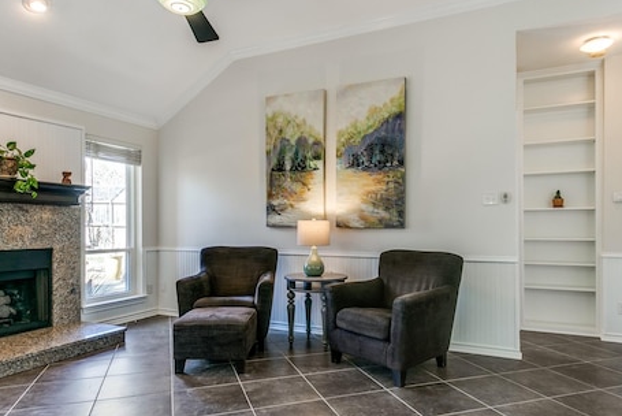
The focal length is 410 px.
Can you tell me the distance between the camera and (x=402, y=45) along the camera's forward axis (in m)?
3.99

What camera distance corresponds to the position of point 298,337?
4157 millimetres

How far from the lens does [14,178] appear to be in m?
3.60

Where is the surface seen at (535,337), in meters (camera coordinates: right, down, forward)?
(2.28, 1.32, 4.08)

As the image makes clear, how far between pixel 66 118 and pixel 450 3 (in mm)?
3971

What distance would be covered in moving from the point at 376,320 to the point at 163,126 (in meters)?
3.90

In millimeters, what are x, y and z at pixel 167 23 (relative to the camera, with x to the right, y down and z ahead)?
(-1406, -1799, 4158)

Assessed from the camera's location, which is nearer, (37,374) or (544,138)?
(37,374)

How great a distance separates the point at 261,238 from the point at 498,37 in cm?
301

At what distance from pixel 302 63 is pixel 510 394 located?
143 inches

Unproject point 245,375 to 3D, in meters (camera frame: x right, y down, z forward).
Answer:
(-0.49, 1.27, 3.05)

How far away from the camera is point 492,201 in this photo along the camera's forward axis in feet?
11.6

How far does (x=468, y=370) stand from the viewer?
3143 mm

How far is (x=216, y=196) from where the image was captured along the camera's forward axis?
4.94 meters

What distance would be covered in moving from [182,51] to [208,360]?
322 cm

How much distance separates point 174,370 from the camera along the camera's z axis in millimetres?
3133

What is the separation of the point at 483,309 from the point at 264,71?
3.37 meters

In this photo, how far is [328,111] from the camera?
14.2 ft

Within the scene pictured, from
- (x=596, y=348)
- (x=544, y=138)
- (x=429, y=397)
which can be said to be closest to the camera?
(x=429, y=397)

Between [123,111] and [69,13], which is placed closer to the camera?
[69,13]

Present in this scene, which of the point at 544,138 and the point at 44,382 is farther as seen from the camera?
the point at 544,138

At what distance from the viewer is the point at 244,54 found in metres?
4.78

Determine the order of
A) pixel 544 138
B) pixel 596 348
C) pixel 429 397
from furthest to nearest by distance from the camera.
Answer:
pixel 544 138 > pixel 596 348 > pixel 429 397
